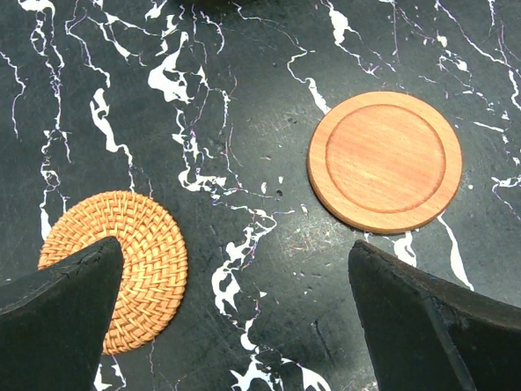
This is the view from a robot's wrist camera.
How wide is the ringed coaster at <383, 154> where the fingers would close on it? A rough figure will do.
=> Roughly 88 mm
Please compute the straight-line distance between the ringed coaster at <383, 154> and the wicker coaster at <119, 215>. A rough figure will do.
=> Roughly 167 mm
